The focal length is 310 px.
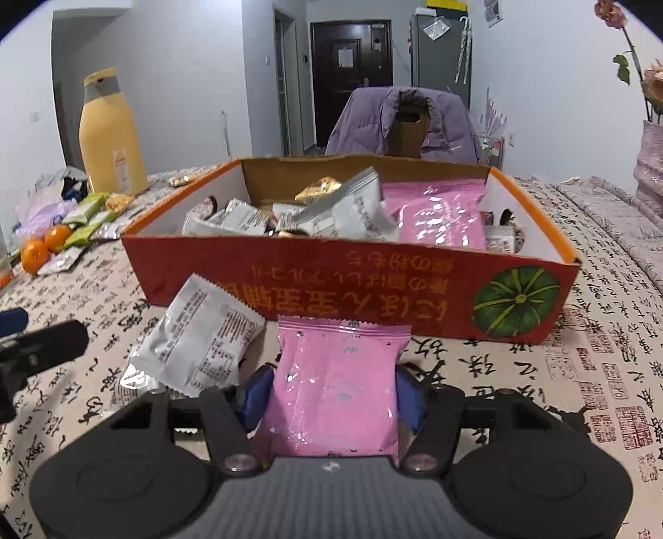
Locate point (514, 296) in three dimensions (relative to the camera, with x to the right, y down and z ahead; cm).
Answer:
(11.0, -0.2, 16.4)

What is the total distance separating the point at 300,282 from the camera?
0.189 meters

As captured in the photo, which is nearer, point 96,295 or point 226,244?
point 226,244

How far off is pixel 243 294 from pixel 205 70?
2958 mm

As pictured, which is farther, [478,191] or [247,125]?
[247,125]

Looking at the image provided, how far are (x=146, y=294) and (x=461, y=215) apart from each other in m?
0.254

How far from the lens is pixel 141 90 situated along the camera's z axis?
2.142 metres

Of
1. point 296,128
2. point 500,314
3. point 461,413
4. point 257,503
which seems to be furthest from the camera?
point 296,128

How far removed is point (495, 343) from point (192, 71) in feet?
10.323

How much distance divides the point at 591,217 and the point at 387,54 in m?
4.504

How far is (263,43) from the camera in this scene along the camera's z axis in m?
2.221

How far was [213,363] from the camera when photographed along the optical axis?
0.533 ft

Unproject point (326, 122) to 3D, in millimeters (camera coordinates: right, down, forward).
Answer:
(-93, -2689, 4156)

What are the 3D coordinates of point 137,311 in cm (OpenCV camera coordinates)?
(-17.3, 1.1, 23.4)

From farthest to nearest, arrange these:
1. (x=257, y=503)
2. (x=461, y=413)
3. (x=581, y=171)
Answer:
(x=581, y=171) > (x=461, y=413) > (x=257, y=503)

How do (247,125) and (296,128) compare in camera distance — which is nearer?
(247,125)

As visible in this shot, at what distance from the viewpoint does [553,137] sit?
957 mm

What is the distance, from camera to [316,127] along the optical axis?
422.6 cm

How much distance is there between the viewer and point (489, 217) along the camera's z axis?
0.960 ft

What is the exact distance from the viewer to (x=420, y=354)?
0.620 feet

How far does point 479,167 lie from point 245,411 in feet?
1.177

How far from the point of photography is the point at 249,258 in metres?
0.183

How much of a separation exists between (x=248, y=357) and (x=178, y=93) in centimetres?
315.0
